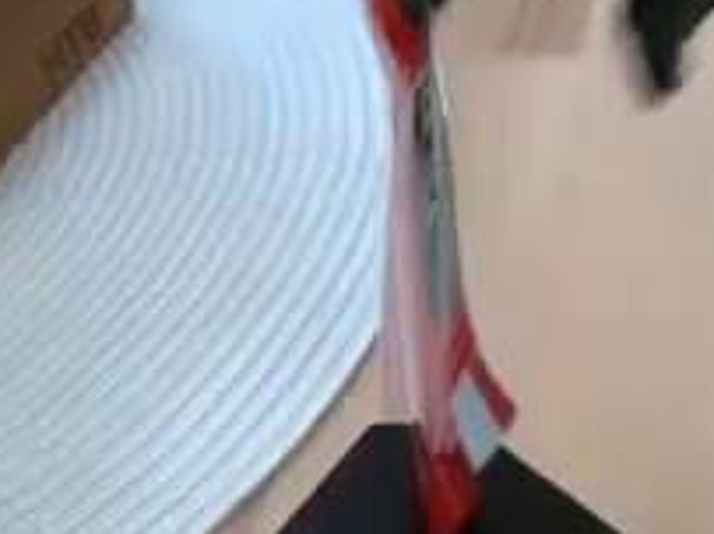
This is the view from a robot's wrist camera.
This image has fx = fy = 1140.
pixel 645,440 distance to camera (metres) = 0.221
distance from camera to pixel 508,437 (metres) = 0.226
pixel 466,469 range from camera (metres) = 0.093
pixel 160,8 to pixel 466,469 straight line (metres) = 0.302
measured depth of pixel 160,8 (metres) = 0.368
